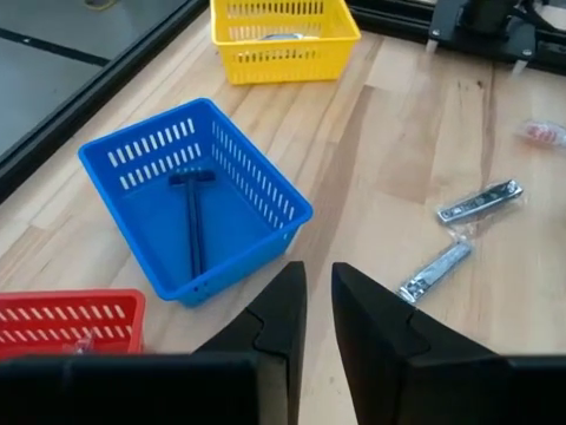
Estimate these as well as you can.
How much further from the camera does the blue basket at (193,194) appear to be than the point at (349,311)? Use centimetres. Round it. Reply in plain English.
Close to 24 centimeters.
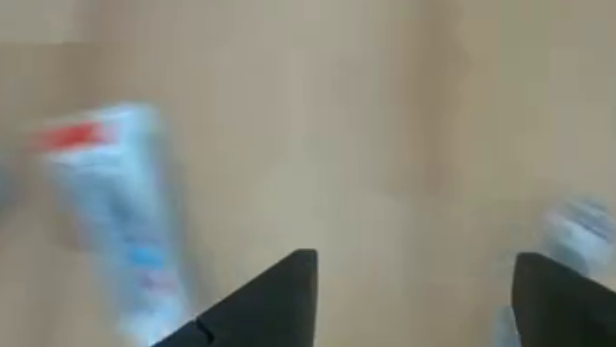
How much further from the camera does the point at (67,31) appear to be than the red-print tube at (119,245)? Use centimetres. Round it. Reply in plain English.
Close to 4 centimeters.
